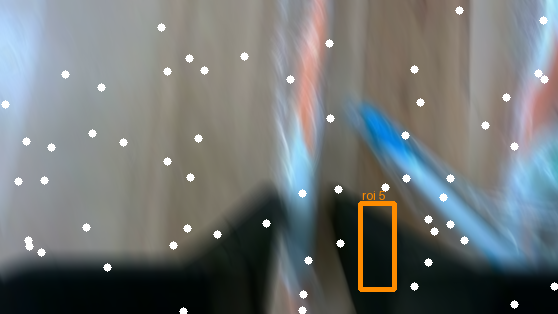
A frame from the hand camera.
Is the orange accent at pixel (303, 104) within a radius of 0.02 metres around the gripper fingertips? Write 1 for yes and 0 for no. 0
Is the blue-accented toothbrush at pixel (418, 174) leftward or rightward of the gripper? right
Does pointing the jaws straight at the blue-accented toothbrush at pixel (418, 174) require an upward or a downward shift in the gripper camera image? up
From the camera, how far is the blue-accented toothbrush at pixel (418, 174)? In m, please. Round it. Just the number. 0.10
